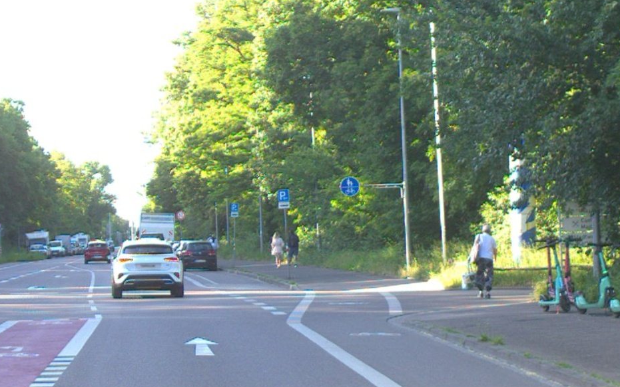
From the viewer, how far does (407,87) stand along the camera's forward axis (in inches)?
3009

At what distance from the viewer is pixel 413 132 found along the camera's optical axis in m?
77.5

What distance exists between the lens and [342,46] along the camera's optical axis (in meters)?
78.5

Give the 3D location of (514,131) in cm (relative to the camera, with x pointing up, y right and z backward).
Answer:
(108, 361, -4056)

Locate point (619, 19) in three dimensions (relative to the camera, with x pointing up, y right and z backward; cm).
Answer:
(295, 527, -3941)

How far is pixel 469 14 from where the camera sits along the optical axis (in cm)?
3982

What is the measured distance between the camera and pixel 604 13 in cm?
3958

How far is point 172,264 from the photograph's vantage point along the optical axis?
57061 mm

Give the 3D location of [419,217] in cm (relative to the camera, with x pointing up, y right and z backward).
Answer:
(-83, 383, -7991)

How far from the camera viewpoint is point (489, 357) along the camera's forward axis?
28517 millimetres

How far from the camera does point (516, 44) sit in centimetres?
4450

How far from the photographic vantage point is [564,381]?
80.6ft
